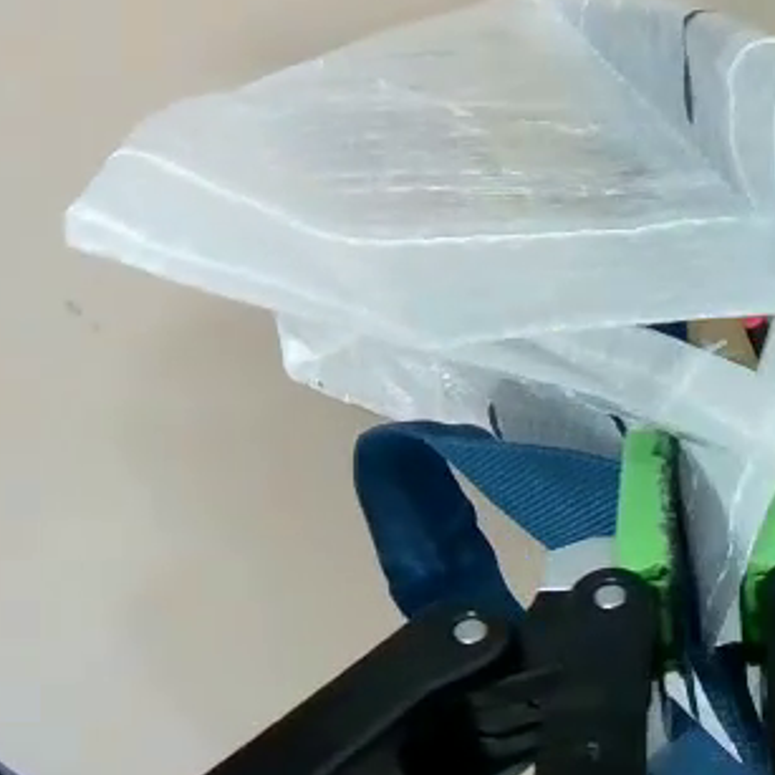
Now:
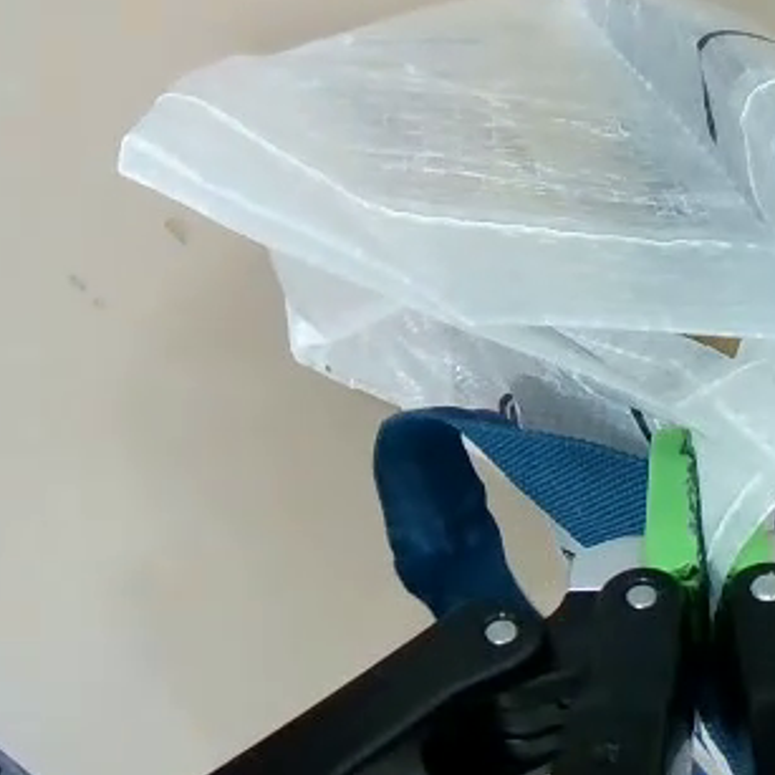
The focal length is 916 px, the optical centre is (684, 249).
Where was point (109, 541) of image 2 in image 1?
[115, 563]
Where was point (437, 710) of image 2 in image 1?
on the gripper
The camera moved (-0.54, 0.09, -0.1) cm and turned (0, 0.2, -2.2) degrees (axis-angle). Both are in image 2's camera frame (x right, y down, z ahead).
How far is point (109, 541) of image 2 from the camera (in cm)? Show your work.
Same point in image 1: (115, 563)
Lens distortion: too large to triangulate
Depth ≈ 37.7 cm
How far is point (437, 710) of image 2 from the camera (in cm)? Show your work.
Same point in image 1: it moves with the camera, so can't triangulate
Depth ≈ 8.7 cm
